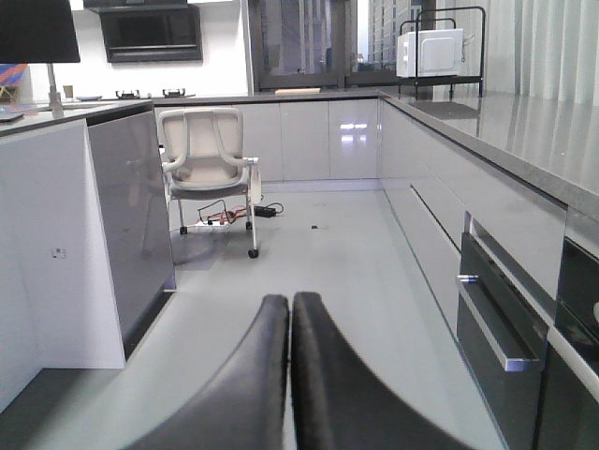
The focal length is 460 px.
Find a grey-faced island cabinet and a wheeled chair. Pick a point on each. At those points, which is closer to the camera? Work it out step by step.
Grey-faced island cabinet: pixel (132, 216), depth ≈ 180.2 cm
Wheeled chair: pixel (211, 159), depth ≈ 249.9 cm
Comparison: 180.2 < 249.9
Closer to the camera: grey-faced island cabinet
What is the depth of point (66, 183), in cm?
150.9
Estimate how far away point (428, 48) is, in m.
2.516
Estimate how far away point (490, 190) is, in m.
1.149
